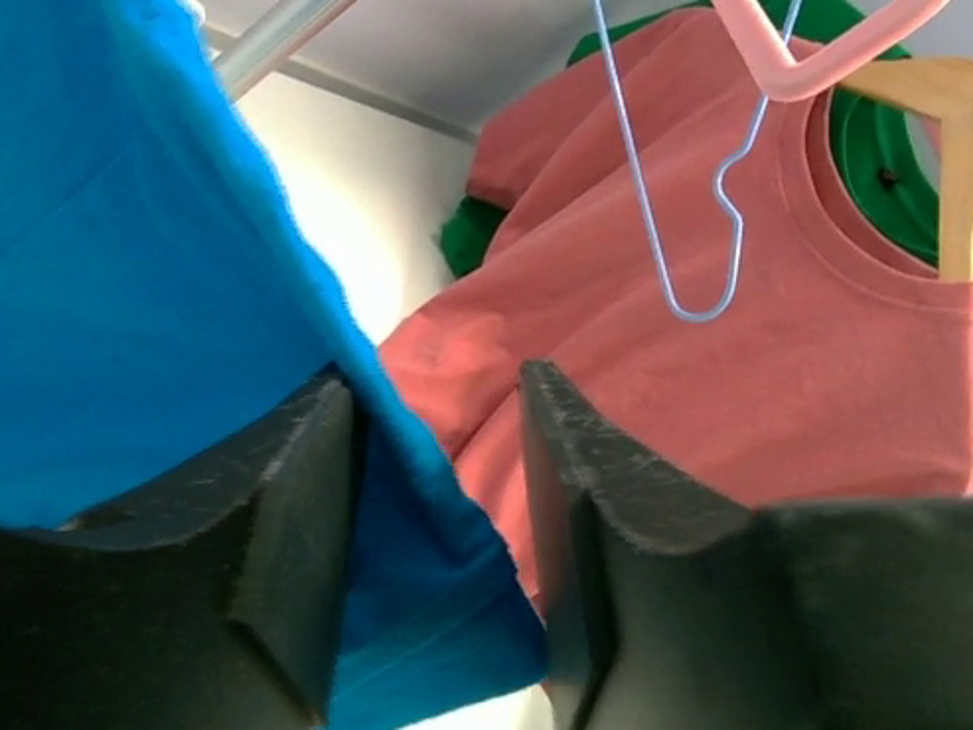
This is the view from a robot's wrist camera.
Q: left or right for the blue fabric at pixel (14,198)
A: left
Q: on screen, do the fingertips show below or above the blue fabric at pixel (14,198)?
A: below
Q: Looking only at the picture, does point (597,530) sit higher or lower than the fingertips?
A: lower
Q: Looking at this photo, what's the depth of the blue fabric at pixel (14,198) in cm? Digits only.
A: 16
